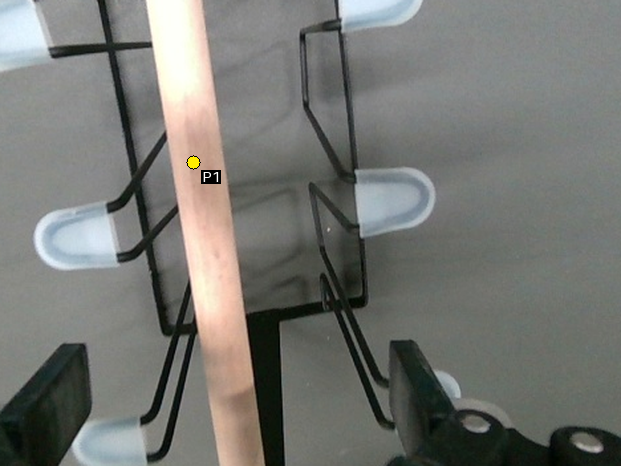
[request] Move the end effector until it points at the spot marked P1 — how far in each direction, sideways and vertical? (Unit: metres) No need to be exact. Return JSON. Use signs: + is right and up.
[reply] {"right_m": -0.01, "up_m": 0.07}
